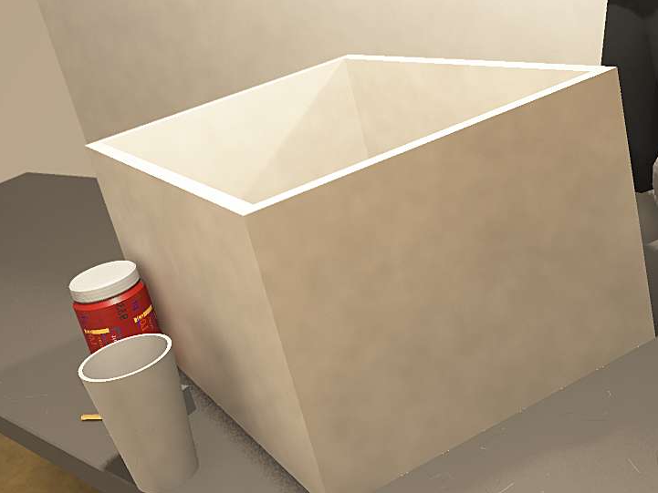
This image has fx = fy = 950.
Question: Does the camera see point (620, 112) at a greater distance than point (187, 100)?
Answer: no

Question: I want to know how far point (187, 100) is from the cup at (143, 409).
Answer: It comes to 1.17 meters.

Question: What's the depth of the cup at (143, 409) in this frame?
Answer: Somewhere near 0.69 meters.

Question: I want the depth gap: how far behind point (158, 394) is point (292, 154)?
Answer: Looks like 0.31 meters.

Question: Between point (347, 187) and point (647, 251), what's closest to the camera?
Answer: Point (347, 187) is the nearer one.

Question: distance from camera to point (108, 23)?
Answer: Looks like 1.87 meters.

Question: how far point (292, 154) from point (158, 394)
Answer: 0.39 meters

